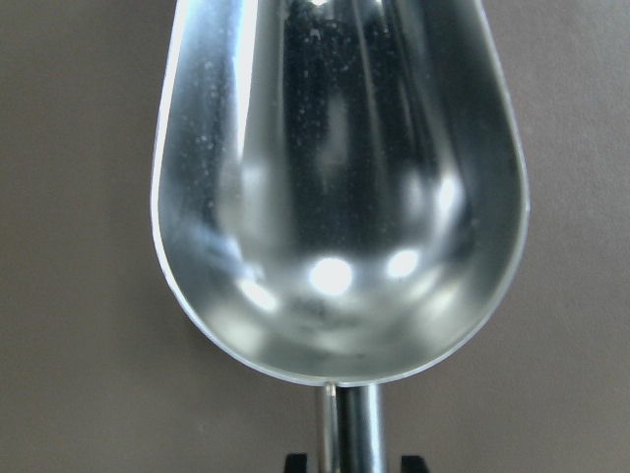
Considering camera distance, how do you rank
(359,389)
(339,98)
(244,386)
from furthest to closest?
(244,386) > (339,98) > (359,389)

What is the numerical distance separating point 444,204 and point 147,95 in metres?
0.11

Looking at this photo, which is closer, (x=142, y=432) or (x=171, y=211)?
(x=171, y=211)

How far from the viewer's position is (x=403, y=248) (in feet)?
0.49

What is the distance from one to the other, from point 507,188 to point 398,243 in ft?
0.14

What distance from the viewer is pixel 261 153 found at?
0.480 feet

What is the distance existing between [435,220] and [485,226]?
17 millimetres

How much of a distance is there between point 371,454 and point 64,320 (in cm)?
11.8

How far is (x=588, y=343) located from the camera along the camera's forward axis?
167 mm

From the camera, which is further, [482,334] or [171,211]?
[482,334]

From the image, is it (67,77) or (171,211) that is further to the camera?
(67,77)

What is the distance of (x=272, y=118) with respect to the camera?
147 mm

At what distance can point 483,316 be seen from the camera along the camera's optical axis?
0.468 feet

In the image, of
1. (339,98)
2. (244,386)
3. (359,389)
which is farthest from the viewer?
(244,386)

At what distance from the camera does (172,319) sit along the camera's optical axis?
16.6cm

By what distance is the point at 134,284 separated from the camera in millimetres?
165

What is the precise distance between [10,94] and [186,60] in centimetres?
7.0

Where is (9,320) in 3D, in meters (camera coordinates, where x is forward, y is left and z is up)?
(0.166, 0.112, -0.031)

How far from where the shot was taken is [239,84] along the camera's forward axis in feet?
0.47

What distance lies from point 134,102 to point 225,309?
80mm

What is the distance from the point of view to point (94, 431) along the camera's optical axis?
0.559 feet

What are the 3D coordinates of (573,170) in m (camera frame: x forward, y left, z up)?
(0.160, -0.091, 0.023)

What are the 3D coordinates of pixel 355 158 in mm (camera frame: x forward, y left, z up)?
(149, -13, 25)
